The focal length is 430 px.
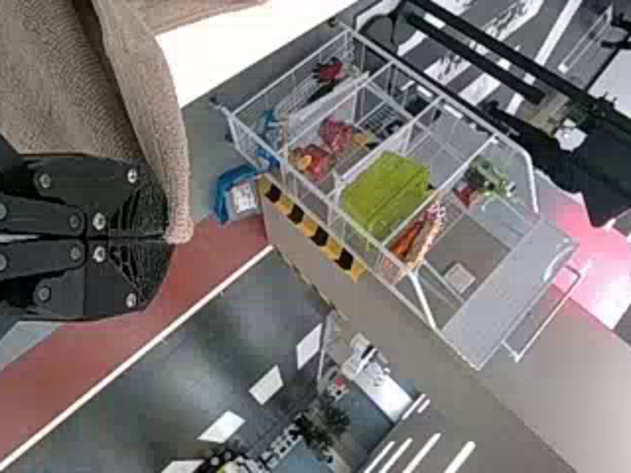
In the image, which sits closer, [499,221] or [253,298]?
[499,221]

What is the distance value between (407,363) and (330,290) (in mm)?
641

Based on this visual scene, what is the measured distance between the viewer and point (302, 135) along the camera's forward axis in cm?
162.8

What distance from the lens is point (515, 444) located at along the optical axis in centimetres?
210.7

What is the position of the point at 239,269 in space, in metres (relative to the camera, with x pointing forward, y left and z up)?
(3.138, 0.554, -0.238)

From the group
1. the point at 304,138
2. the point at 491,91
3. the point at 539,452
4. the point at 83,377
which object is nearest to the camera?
the point at 304,138

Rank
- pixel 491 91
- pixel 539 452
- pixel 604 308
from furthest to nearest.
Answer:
pixel 491 91 > pixel 604 308 > pixel 539 452

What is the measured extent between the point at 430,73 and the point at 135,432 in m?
4.005

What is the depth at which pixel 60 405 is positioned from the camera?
2570mm

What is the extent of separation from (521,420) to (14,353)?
2.304 metres

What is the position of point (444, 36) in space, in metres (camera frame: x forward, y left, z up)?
(2.265, -0.689, 1.069)

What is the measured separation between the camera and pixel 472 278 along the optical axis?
2183mm

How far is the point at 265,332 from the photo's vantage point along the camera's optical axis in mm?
4817

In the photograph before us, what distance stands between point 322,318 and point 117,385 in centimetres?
387.9

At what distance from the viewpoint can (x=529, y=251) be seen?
5.720 ft

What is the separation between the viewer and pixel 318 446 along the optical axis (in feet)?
42.556

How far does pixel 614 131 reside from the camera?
1.698m

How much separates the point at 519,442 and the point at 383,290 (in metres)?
0.971

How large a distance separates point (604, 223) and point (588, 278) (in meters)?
0.503

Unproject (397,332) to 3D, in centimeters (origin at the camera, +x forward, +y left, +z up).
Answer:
(235.7, -45.1, -52.7)

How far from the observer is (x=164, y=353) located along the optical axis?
3.200m

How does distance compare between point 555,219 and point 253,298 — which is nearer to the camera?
point 555,219

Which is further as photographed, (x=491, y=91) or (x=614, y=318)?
(x=491, y=91)
